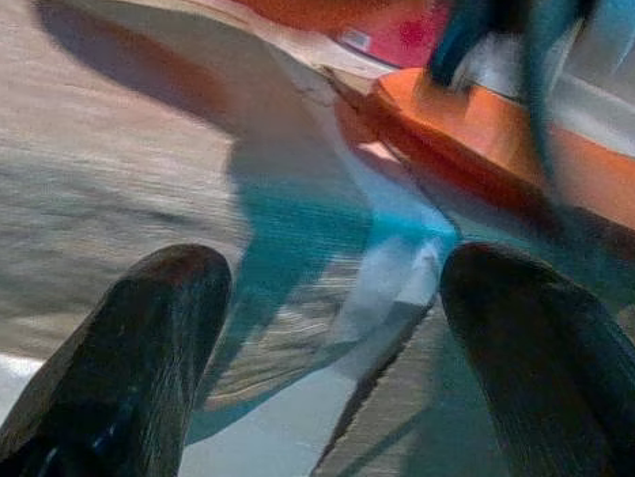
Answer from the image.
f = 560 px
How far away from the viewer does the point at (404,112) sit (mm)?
approximately 281 mm
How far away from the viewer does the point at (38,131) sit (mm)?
approximately 160 mm
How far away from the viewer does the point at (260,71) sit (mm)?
approximately 316 mm
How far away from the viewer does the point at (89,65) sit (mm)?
approximately 224 mm
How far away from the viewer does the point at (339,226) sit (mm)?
approximately 194 mm
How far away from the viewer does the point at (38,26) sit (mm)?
approximately 246 mm
